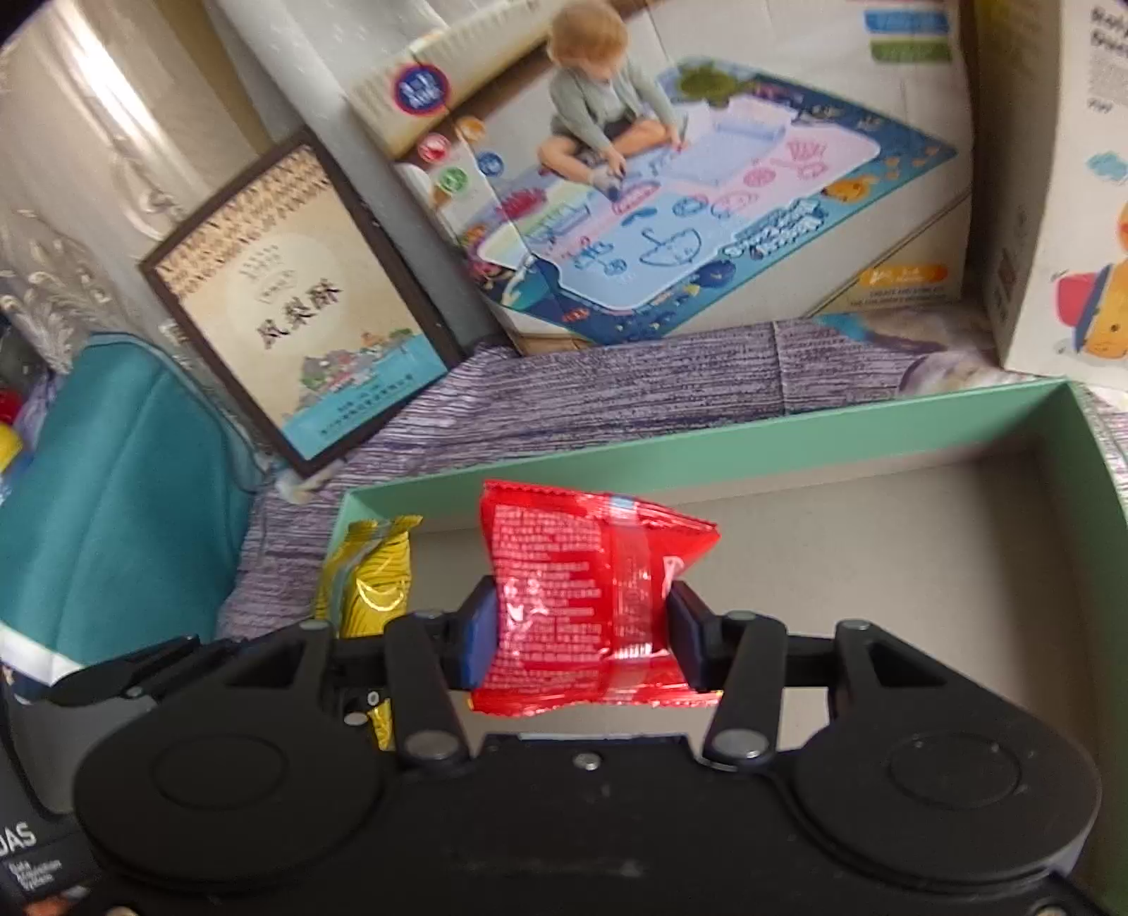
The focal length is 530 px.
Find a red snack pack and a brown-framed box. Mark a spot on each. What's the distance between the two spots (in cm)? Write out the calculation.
Red snack pack: at (585, 567), depth: about 13.5 cm
Brown-framed box: at (283, 281), depth: about 30.4 cm
Gap across the image: about 25.9 cm
Depth gap = 30.4 - 13.5 = 16.9 cm
Distance = sqrt(gap across the image^2 + depth gap^2) = sqrt(25.9^2 + 16.9^2) = 30.9 cm
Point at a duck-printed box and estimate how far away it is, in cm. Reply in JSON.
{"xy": [632, 170], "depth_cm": 23.6}
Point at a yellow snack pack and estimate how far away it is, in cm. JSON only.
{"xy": [366, 577], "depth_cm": 19.7}
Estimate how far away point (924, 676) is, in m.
0.07
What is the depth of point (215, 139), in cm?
26.5
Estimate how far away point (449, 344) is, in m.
0.37
